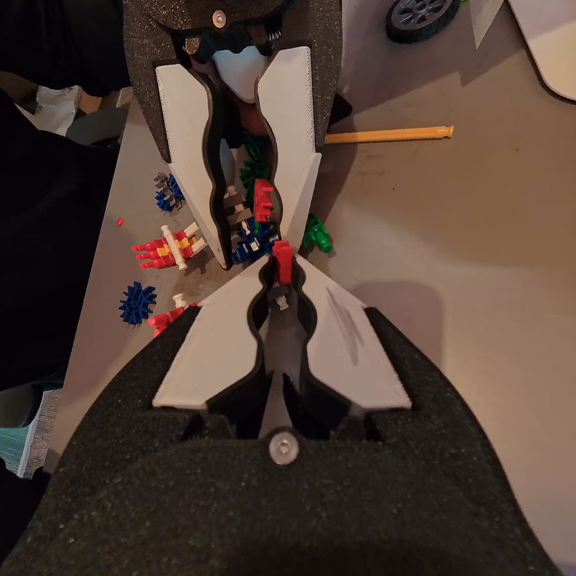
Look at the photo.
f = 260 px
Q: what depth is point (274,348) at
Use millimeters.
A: 166
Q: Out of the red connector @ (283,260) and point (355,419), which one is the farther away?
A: red connector @ (283,260)
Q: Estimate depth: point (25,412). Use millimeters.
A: 401
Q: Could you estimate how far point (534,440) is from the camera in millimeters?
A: 110
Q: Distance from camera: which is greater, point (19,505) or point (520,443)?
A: point (19,505)
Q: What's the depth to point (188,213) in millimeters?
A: 230
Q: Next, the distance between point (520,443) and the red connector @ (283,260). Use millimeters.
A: 132
